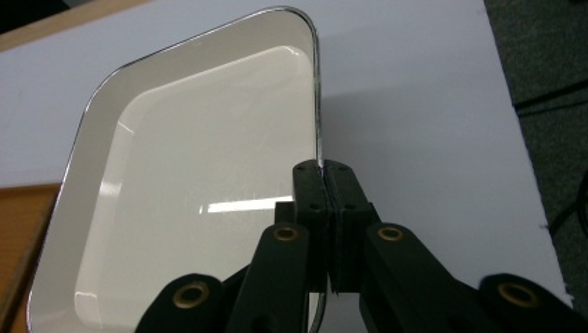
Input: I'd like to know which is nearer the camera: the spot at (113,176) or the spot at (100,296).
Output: I'd say the spot at (100,296).
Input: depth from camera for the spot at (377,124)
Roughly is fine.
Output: Its depth is about 16 centimeters.
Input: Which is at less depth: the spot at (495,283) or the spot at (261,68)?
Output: The spot at (495,283) is the nearer one.
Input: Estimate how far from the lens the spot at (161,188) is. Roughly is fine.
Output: Estimated at 16 centimeters.
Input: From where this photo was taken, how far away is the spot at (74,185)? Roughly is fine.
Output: About 17 centimeters.
